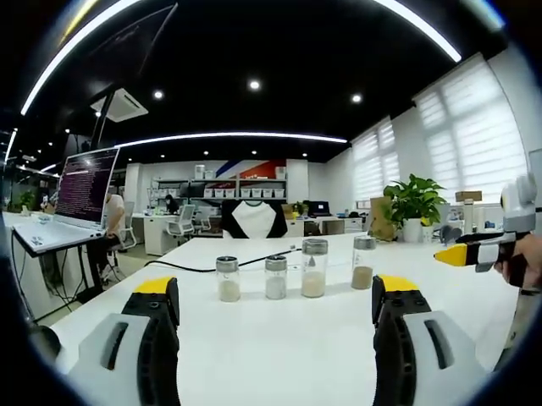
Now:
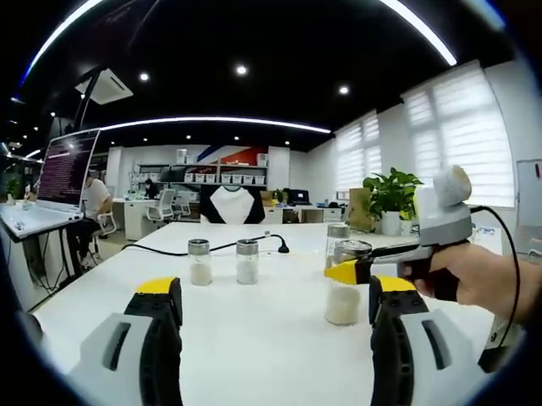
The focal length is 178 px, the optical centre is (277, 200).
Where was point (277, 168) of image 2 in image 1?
[296, 181]
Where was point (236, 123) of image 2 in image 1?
[251, 137]
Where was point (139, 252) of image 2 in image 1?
[163, 268]
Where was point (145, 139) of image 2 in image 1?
[162, 156]
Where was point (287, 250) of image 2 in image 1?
[313, 264]
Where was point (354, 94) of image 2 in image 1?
[366, 101]
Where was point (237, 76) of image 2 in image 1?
[250, 91]
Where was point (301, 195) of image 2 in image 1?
[321, 207]
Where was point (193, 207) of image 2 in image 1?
[213, 222]
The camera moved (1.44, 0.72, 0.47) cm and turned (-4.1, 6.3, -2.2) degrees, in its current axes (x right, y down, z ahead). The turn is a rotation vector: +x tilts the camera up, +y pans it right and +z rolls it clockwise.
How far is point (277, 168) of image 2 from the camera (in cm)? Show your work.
In image 1: (296, 181)
Lens distortion: small
Corrected for the turn = (296, 181) rotated by (4.1, -6.3, 2.2) degrees = (277, 169)
Parallax in y = 169 - 168 = 1 px, too small to triangulate
Estimated depth ~ 527.6 cm
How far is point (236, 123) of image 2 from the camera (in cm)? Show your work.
In image 1: (251, 137)
Lens distortion: too large to triangulate
Estimated depth ~ 427.0 cm
